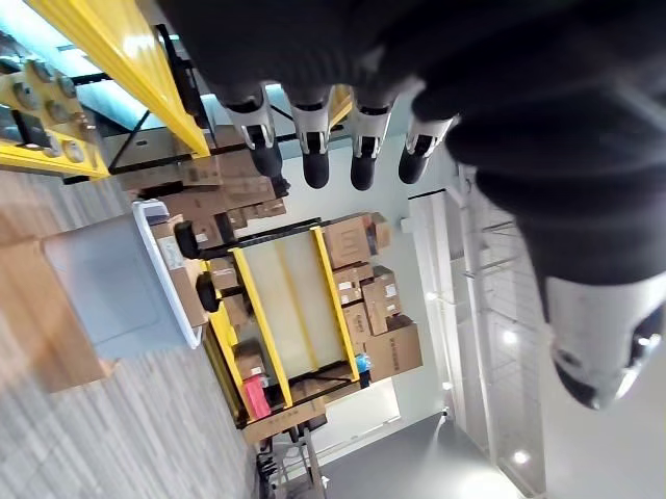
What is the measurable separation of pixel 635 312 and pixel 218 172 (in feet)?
7.71

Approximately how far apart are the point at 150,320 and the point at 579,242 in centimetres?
116.2

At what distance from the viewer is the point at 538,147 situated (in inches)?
2.77

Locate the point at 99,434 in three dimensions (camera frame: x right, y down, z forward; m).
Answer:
(-0.852, 0.591, 1.154)

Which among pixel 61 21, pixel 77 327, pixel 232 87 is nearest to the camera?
pixel 232 87

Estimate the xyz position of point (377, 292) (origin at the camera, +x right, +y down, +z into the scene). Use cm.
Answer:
(35.1, 23.9, 307.0)

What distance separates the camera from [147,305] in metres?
1.01

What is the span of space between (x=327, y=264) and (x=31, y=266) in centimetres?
210.5

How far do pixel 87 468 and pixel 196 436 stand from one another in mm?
1048

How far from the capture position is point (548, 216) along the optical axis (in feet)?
0.28

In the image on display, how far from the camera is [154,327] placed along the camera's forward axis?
1036mm

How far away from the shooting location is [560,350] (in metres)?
0.15

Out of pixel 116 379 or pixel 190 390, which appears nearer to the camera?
pixel 116 379

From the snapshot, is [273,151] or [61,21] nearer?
[273,151]

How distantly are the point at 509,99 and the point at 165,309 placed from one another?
44.83 inches

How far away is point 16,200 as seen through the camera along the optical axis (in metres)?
1.12

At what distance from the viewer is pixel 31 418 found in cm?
89.8

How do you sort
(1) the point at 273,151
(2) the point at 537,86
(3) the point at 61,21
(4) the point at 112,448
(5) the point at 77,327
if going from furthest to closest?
(4) the point at 112,448 > (5) the point at 77,327 > (3) the point at 61,21 > (1) the point at 273,151 > (2) the point at 537,86

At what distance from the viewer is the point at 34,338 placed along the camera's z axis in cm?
95.6

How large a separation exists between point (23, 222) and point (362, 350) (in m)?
2.63

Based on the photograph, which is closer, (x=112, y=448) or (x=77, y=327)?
(x=77, y=327)

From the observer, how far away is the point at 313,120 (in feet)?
0.51

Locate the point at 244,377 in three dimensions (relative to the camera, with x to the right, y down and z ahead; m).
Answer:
(-0.843, 0.970, 2.853)
